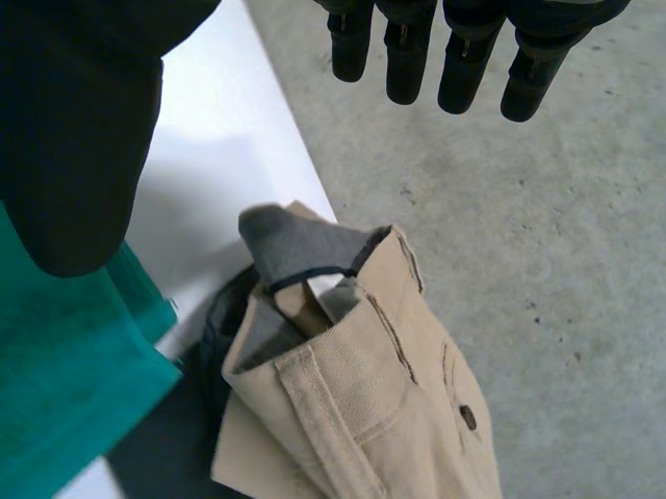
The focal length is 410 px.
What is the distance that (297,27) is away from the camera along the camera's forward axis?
545 mm

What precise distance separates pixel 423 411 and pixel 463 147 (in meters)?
0.443

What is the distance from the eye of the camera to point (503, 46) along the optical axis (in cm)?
48.9

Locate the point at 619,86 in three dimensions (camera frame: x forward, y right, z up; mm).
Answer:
(470, 336, 185)

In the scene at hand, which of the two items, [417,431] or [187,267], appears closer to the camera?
[417,431]

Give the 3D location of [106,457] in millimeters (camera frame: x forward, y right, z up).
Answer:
(166, -91, -87)

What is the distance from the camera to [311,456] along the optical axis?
133 mm

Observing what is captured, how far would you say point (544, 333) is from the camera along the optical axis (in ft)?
1.841

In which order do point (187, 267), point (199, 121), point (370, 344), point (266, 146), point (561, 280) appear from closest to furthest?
point (370, 344)
point (187, 267)
point (199, 121)
point (266, 146)
point (561, 280)

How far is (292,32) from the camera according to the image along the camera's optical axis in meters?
0.549

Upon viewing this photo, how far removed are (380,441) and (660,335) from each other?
0.567 meters

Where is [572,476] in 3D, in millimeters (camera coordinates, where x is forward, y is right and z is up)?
(602, 361, -342)

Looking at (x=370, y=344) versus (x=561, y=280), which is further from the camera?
(x=561, y=280)

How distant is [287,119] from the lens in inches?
21.57

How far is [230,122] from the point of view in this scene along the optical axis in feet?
1.250

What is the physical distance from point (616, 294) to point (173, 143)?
553mm

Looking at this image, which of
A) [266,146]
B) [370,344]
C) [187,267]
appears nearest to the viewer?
[370,344]

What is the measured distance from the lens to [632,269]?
0.513m

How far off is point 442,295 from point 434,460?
446mm

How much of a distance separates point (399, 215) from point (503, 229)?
0.453ft

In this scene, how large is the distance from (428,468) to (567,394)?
0.535 metres

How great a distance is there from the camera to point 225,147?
35.5 cm

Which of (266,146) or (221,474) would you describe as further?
(266,146)
